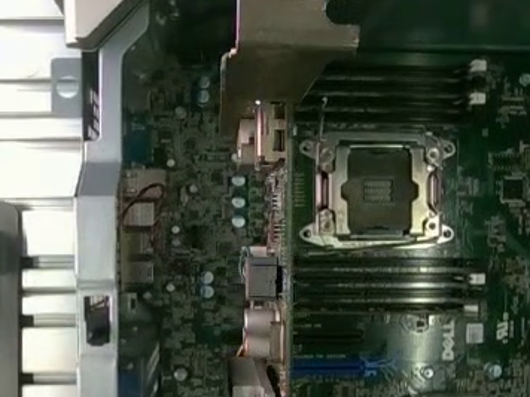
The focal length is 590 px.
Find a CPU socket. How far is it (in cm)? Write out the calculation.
Pixel: (377, 188)
Edge pixels: (314, 191), (439, 191)
Size in the image = 439 − 314 = 125 px
True size ≈ 8.3 cm
Depth = focal length × true size / size in the image = 590 × 8.3 / 125 = 39.2 cm
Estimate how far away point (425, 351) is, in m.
0.39
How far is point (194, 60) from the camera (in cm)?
37.6
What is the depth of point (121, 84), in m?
0.25
